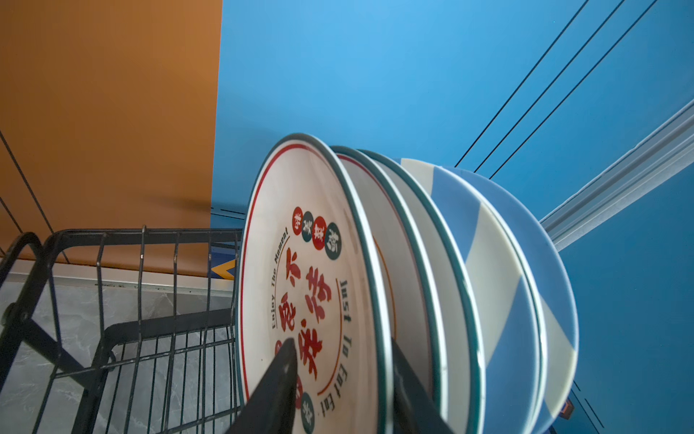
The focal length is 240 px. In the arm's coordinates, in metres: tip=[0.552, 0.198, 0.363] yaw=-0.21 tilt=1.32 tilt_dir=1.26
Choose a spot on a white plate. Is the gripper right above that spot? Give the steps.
White plate: pixel (406, 268)
Where the gripper would land: (336, 349)
Error right in the image ≈ 0.018 m
Error up in the image ≈ 0.019 m
Image right, in the arm's axes = (cos(yaw), sin(yaw)) = (cos(-0.21), sin(-0.21)) = (0.978, -0.208)
Image up, in the arm's axes = (-sin(yaw), cos(yaw)) = (0.208, 0.978)
Move = error right × image right + error up × image up = 0.018 × (0.978, -0.208) + 0.019 × (0.208, 0.978) = (0.022, 0.015) m
Target = tip + move = (0.552, 0.198) + (0.022, 0.015) = (0.574, 0.213) m
Distance to move = √(0.022² + 0.015²) = 0.027 m
Lined up (within 0.02 m)? 0.027 ≥ 0.02, so no
